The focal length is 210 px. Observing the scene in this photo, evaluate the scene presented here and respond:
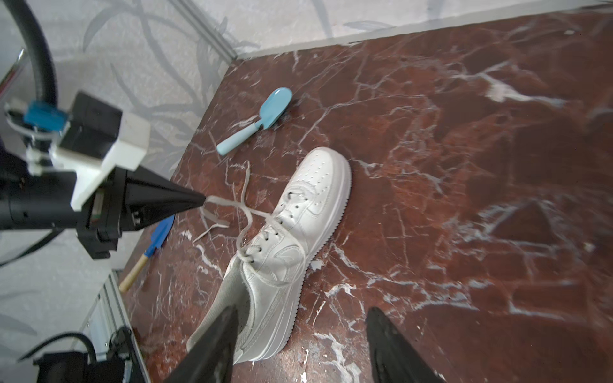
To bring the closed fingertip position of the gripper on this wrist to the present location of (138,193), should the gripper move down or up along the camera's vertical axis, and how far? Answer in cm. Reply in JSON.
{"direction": "up", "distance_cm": 5.0}

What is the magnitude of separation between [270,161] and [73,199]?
0.282 m

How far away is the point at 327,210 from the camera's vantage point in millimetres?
274

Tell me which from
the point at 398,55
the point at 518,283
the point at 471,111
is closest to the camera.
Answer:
the point at 518,283

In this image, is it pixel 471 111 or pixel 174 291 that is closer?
pixel 471 111

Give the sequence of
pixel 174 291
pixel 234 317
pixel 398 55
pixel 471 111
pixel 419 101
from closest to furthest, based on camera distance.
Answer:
pixel 234 317 < pixel 471 111 < pixel 419 101 < pixel 398 55 < pixel 174 291

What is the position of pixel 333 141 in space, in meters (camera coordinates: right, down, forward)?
(0.058, -0.079, 0.357)

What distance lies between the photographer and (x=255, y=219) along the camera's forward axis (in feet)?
1.302

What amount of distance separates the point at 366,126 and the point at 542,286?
24.9 centimetres

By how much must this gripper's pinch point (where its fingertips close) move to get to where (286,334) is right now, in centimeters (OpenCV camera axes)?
(-1.5, 12.0, 18.5)

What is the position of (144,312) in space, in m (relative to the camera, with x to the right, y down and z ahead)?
(-0.351, 0.255, 0.491)

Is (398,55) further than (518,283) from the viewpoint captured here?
Yes

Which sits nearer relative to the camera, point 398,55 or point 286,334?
point 286,334

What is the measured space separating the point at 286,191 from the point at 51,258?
69.1 centimetres

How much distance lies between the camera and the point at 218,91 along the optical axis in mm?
660

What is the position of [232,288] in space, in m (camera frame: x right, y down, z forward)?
(-0.081, 0.110, 0.264)

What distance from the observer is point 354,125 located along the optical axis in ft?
1.131

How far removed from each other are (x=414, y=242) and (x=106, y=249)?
320mm

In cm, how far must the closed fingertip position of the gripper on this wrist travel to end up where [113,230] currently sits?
19.0

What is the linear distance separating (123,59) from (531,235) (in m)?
0.828

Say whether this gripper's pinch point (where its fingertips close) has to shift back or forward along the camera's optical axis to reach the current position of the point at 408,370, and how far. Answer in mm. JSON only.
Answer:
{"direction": "back", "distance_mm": 34}

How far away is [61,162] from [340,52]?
1.426 ft

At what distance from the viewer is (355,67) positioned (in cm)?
38.4

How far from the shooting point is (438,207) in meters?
0.245

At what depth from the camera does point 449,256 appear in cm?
22.5

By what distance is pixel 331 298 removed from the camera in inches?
10.85

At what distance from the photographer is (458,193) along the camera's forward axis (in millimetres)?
239
